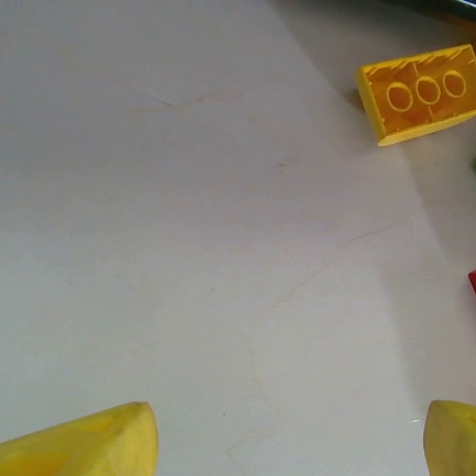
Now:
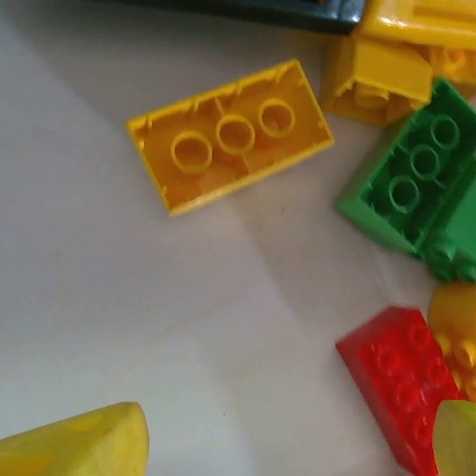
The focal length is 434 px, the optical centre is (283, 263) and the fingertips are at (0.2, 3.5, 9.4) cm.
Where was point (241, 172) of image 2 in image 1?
[430, 118]
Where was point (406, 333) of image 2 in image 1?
out of view
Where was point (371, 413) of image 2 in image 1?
out of view
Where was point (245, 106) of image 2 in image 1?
[433, 72]
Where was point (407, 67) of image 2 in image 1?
out of view
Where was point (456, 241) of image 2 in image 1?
out of view
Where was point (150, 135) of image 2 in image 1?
[373, 80]
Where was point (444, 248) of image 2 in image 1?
out of view
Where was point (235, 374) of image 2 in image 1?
[397, 285]
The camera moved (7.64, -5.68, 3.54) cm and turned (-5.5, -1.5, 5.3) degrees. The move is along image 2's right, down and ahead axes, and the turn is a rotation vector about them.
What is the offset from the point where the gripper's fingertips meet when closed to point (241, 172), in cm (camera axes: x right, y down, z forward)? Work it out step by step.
Match in image 1: (430, 118)
Lens distortion: small
Corrected for the turn = (430, 118) rotated by (5.5, 1.5, -5.3) degrees = (432, 54)
Shift in x = 432 - 241 = 191 px
Pixels from centre = 432 - 283 = 149 px
Depth = (focal length × move right - pixels from centre × move ahead) / shift = (434 × 7.64 - 149 × 3.54) / 191 = (3315.76 - 527.46) / 191 = 2788.3 / 191 = 14.6 cm
Right of the camera = (x - centre x) × depth / focal length = (241 - 283) × 14.6 / 434 = -1.4 cm
Down from the camera = (y - centre y) × depth / focal length = (172 - 263) × 14.6 / 434 = -3.1 cm
From the fingertips = (right, down, depth) - fingertips = (-1.4, -3.1, 14.6) - (0.2, 3.5, 9.4) = (-1.6, -6.6, 5.2) cm
If I closed now, would that point be between the fingertips? no
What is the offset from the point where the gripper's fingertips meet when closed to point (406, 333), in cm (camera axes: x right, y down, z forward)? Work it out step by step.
Match in image 1: out of view, so can't triangulate
Estimated depth ≈ 16.3 cm
Right of the camera = (x - centre x) × depth / focal length = (406 - 283) × 16.3 / 434 = 4.6 cm
Down from the camera = (y - centre y) × depth / focal length = (333 - 263) × 16.3 / 434 = 2.6 cm
From the fingertips = (right, down, depth) - fingertips = (4.6, 2.6, 16.3) - (0.2, 3.5, 9.4) = (4.4, -0.9, 6.9) cm
If I closed now, would that point be between the fingertips? no
